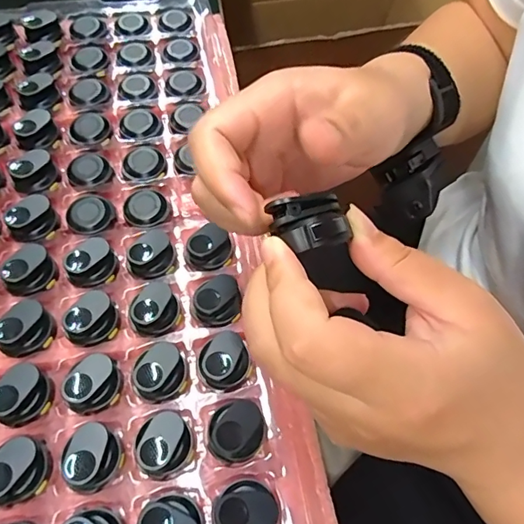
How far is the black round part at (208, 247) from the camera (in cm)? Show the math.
Endpoints: (184, 250), (232, 250)
Physical size: about 3.0 cm
Size in the image = 232 - 184 = 48 px
Focal length: about 460 px
Distance from the camera = focal length * physical size / size in the image = 460 * 3.0 / 48 = 28.8 cm
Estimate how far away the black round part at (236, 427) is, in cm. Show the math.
Endpoints: (237, 399), (237, 462)
Physical size: about 3.2 cm
Size in the image = 462 - 399 = 63 px
Distance from the camera = focal length * physical size / size in the image = 460 * 3.2 / 63 = 23.4 cm
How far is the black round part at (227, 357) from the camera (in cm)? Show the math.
Endpoints: (224, 331), (224, 391)
Physical size: about 3.3 cm
Size in the image = 391 - 331 = 60 px
Distance from the camera = focal length * physical size / size in the image = 460 * 3.3 / 60 = 25.3 cm
